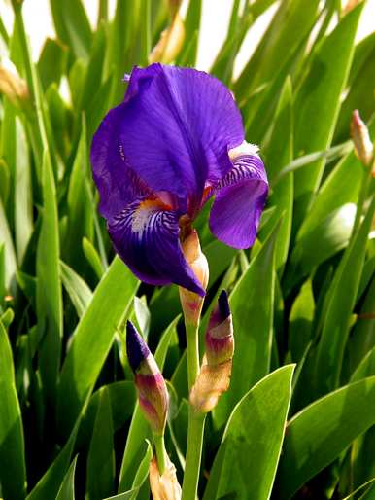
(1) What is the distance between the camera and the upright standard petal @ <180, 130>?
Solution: ~59.0 centimeters.
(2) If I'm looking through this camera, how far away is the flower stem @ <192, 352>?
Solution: ~62.2 centimeters.
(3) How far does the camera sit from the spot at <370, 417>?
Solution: ~80.5 centimeters.
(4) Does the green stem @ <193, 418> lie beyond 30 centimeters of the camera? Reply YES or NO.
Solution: YES.
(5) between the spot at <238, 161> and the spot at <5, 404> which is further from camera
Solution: The spot at <5, 404>.
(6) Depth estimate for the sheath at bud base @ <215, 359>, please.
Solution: ~61.6 centimeters.
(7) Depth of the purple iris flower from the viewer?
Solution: ~59.1 centimeters.
